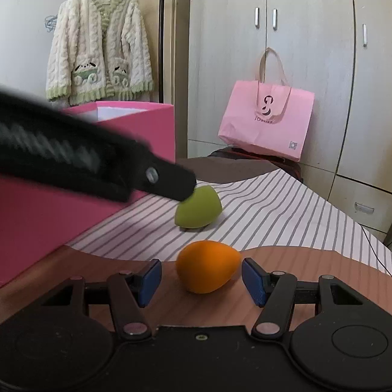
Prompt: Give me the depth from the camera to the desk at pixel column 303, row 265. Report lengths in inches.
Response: 7.4

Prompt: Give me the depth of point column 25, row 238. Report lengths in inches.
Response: 6.4

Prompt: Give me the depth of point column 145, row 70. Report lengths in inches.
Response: 39.5

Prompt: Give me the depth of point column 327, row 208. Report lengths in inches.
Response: 11.4

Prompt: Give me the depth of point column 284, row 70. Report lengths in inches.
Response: 28.3

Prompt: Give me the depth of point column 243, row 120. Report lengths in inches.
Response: 30.4

